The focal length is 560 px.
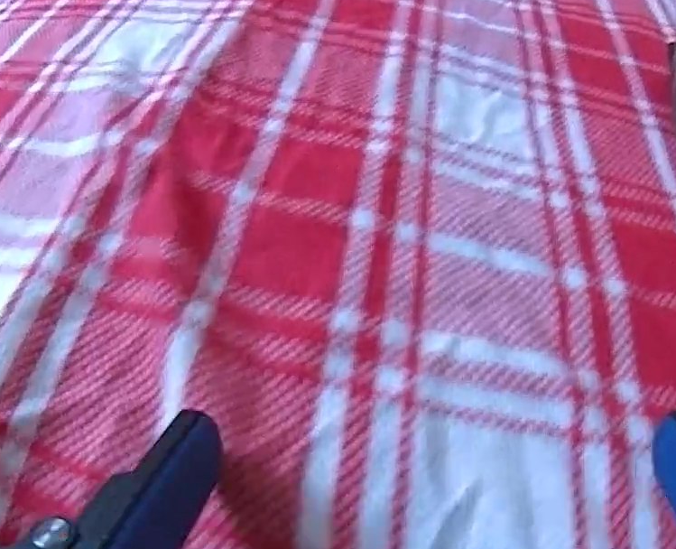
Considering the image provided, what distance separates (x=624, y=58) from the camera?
9.90 inches

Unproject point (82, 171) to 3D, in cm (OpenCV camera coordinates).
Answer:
(-9.0, -3.5, 17.7)

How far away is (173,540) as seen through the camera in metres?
0.090

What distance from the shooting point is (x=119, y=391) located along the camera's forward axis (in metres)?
0.131

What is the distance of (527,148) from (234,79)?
0.121 metres

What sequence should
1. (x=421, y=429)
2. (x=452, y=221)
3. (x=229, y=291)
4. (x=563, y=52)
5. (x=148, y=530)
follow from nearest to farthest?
1. (x=148, y=530)
2. (x=421, y=429)
3. (x=229, y=291)
4. (x=452, y=221)
5. (x=563, y=52)

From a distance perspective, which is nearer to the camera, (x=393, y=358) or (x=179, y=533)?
(x=179, y=533)

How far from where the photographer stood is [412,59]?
23.3cm

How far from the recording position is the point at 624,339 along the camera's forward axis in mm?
148

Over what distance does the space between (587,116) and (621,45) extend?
3.35 inches

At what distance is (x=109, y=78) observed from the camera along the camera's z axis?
0.213 metres

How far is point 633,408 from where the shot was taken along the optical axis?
0.134 m

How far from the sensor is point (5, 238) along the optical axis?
0.518ft

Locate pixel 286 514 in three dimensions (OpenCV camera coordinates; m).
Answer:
(-0.013, 0.053, 0.116)

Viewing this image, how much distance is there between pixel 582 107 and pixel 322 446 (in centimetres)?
18.7

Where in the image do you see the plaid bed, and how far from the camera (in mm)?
[269, 188], 178 mm

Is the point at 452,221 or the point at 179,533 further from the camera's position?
the point at 452,221

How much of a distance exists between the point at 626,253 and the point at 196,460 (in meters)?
0.149
